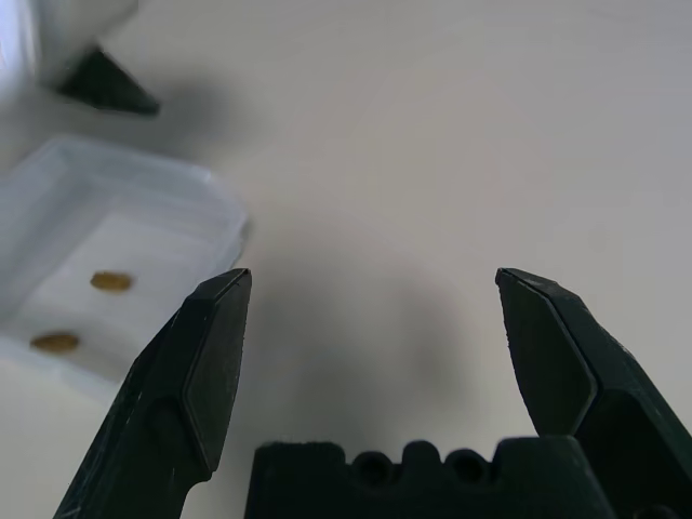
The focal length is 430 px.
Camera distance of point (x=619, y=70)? ~0.309 m
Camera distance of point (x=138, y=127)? ~0.312 m
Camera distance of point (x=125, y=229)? ~0.246 m
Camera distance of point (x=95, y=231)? ~0.246 m
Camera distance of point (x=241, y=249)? ~0.228 m
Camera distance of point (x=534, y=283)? ~0.108 m
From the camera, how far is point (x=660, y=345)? ~0.180 m
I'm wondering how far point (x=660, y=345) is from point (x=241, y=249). ~0.201 m
